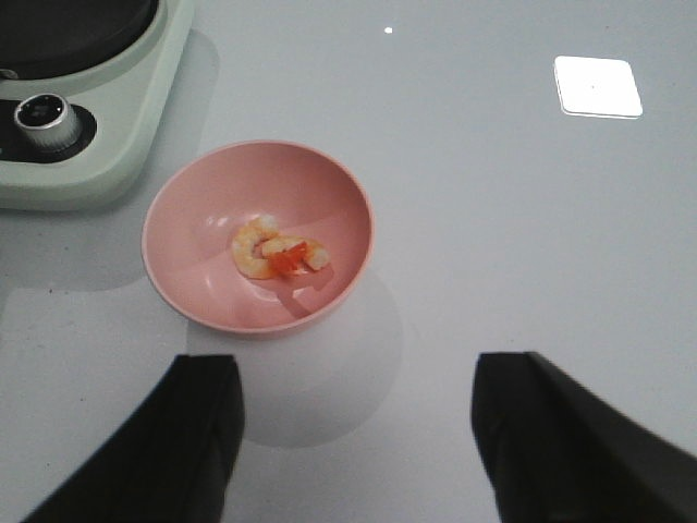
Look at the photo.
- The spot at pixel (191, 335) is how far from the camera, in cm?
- 34.1 cm.
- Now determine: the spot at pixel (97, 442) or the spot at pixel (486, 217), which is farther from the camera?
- The spot at pixel (486, 217).
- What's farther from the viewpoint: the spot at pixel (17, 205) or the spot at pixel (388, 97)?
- The spot at pixel (388, 97).
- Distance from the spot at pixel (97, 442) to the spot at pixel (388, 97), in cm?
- 33.2 cm.
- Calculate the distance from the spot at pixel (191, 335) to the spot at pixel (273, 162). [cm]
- 12.3 cm.
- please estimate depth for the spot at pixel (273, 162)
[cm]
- 35.4 cm.
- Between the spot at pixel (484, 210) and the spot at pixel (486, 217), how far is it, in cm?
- 0.6 cm.
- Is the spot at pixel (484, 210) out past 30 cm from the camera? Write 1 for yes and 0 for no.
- 1
